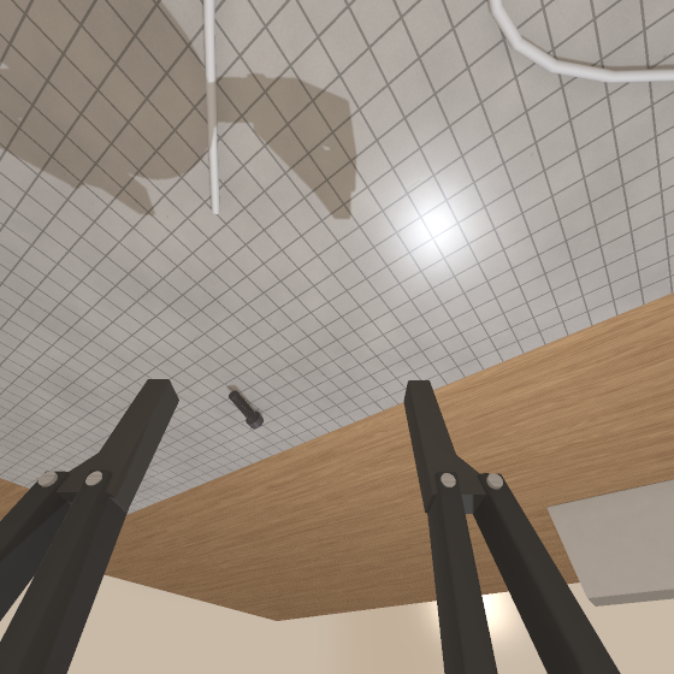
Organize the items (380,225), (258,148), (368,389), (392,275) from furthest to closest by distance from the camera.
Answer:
(368,389) > (392,275) > (380,225) > (258,148)

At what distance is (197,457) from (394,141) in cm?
39.5

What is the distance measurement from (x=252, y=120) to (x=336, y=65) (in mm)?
51

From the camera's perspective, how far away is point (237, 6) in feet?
0.48

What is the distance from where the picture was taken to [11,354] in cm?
29.4

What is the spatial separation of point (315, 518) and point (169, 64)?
260.7cm

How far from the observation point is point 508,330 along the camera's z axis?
26.2 centimetres

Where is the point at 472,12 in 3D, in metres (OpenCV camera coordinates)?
(0.061, -0.145, 0.146)

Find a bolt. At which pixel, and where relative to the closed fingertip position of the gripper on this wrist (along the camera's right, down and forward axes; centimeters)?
(247,411), offset (-6.7, 4.9, 17.5)

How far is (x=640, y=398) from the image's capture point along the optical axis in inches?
56.01

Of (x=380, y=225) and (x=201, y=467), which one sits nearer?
(x=380, y=225)

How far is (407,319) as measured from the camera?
0.26 m

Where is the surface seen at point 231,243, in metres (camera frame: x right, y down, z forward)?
(-0.071, -0.063, 0.220)

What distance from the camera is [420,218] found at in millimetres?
206

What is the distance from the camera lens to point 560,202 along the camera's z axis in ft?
0.65

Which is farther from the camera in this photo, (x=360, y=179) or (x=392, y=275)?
(x=392, y=275)

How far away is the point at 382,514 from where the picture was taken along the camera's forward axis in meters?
2.27

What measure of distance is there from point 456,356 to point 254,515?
8.242ft
